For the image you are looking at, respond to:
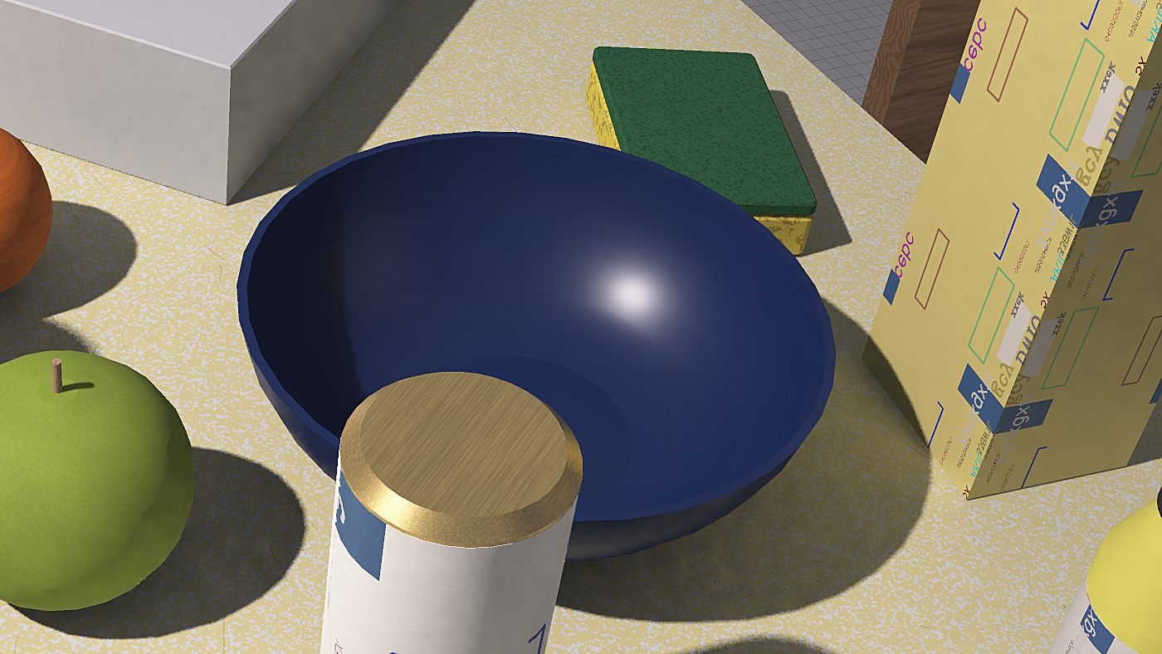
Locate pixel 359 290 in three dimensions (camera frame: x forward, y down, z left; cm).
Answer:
(60.0, -1.2, 7.3)

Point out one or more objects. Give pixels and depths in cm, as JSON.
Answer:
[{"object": "sponge", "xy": [705, 129], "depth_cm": 70.0}]

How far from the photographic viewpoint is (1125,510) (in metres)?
0.61

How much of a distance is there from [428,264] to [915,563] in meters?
0.19

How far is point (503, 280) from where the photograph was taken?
625mm

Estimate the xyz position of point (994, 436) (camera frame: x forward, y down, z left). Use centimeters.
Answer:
(58.0, 3.5, -13.3)

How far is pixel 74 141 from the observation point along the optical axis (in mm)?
662

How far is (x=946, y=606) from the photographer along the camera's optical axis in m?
0.56

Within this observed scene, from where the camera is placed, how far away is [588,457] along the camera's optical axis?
22.86 inches

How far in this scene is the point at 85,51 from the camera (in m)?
0.64

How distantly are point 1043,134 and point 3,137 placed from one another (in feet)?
1.07

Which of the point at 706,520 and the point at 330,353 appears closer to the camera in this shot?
the point at 706,520

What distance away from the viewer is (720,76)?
28.80 inches

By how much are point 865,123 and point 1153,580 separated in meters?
0.35

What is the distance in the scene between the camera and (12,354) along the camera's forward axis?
0.58 meters

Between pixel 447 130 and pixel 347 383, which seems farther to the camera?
pixel 447 130

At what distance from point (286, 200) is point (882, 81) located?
55.43 inches
